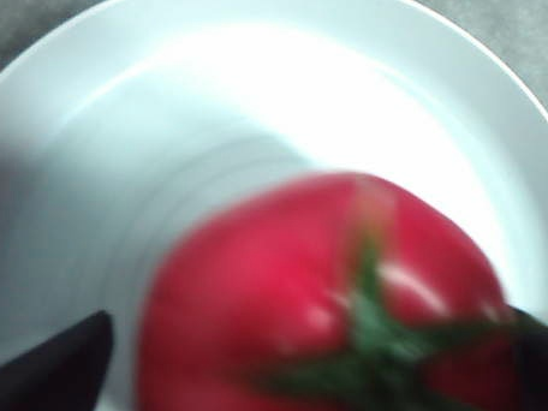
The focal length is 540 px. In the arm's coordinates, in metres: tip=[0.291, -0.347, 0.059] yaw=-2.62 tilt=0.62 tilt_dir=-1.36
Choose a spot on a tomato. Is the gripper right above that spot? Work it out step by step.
Tomato: pixel (322, 335)
Going straight down, the gripper lands at: (311, 322)
Error right in the image: about -0.006 m, after correcting for the viewing angle (in raw pixels, the point is right of the landing spot)
Error up in the image: about -0.002 m
Image right, in the arm's axes = (cos(yaw), sin(yaw)) = (cos(-2.62), sin(-2.62)) = (-0.867, -0.498)
Image up, in the arm's axes = (-sin(yaw), cos(yaw)) = (0.498, -0.867)
Move = error right * image right + error up * image up = -0.006 * (-0.867, -0.498) + (-0.002) * (0.498, -0.867) = (0.004, 0.005) m
Target = tip + move = (0.291, -0.347) + (0.004, 0.005) = (0.295, -0.342) m
Length of the move = sqrt(0.004^2 + 0.005^2) = 0.006 m
Lined up (within 0.02 m)? 0.006 < 0.02, so yes
